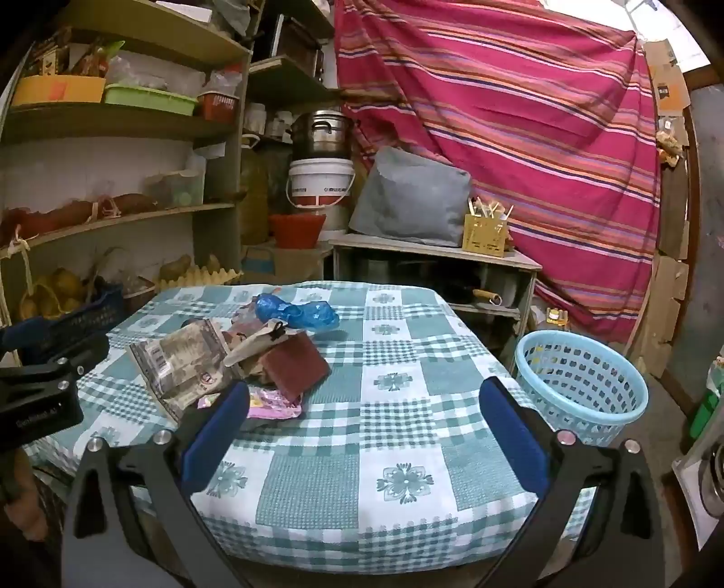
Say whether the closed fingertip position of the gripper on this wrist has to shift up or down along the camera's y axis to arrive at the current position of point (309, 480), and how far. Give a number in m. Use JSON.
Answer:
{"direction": "down", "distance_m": 0.119}

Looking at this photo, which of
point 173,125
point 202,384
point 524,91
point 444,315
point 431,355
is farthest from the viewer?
point 524,91

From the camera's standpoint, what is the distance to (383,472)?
0.206m

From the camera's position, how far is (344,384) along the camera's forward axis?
0.330 m

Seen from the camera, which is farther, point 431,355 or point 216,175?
point 216,175

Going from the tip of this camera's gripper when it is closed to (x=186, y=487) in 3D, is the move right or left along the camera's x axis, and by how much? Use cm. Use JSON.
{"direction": "left", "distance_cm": 4.9}

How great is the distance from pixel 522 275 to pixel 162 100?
1.302m

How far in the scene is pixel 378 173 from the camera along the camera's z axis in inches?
39.68

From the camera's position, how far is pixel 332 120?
1016 mm

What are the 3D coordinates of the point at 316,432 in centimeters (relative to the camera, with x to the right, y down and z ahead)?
(-4.7, 13.4, 25.1)

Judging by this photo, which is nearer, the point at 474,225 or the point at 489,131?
the point at 474,225

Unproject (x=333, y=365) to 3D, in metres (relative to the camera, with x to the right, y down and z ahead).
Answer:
(-0.041, 0.093, 0.371)

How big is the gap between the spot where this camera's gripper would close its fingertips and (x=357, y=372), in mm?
237

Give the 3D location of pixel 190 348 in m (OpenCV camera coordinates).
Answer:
(-0.199, 0.059, 0.274)

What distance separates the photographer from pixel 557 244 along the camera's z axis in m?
1.067

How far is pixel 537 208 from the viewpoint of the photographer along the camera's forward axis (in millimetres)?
1049

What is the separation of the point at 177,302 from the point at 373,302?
1.519 ft

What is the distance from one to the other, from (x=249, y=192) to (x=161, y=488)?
3.828 feet

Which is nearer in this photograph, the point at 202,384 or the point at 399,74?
the point at 202,384

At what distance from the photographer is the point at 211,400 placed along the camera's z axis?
0.238 meters

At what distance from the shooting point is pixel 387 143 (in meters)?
1.208

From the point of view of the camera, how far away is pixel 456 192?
0.915 m

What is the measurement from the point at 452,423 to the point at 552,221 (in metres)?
1.209

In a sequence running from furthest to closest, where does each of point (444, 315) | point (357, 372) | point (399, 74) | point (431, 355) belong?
point (399, 74) > point (444, 315) > point (431, 355) > point (357, 372)

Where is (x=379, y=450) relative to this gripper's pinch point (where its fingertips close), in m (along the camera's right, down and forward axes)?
(0.014, 0.105, 0.100)

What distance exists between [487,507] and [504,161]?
1290 millimetres

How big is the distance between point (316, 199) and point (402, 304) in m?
0.747
